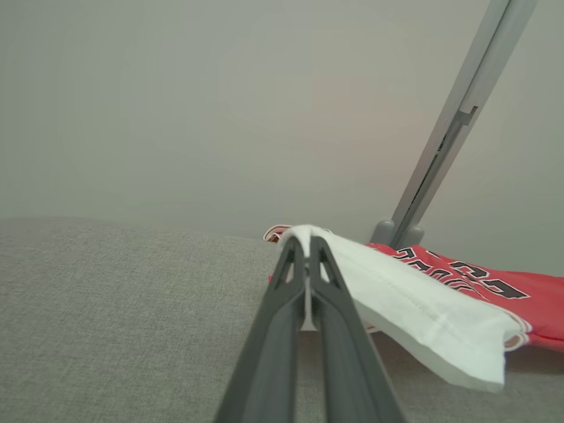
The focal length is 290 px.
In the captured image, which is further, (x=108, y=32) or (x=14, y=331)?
(x=108, y=32)

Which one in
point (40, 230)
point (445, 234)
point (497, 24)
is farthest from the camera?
point (445, 234)

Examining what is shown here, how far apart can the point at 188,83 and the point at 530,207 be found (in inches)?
27.71

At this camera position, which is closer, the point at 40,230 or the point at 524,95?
the point at 40,230

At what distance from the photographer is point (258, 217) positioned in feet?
1.952

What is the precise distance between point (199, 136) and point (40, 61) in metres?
0.251

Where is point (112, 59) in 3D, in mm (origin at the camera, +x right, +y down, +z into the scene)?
(-253, -228, 460)

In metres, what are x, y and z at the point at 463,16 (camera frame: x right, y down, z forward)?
(0.271, -0.295, 0.410)

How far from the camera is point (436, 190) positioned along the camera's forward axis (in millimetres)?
546

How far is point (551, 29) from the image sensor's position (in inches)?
15.90

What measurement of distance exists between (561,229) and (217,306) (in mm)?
770

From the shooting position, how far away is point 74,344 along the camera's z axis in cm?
18.0

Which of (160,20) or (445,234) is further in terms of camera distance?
(445,234)

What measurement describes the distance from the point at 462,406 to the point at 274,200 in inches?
17.63

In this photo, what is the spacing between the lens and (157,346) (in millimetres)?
186

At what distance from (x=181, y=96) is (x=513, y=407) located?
55.3cm

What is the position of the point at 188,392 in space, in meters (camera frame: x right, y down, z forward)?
(-0.053, 0.103, 0.162)

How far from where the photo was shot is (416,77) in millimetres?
453

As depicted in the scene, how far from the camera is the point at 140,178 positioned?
0.560 meters

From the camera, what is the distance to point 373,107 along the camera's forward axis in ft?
1.569

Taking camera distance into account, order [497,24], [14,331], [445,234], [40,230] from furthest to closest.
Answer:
[445,234] → [497,24] → [40,230] → [14,331]

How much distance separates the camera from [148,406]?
153mm

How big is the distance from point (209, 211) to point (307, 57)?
0.332 meters
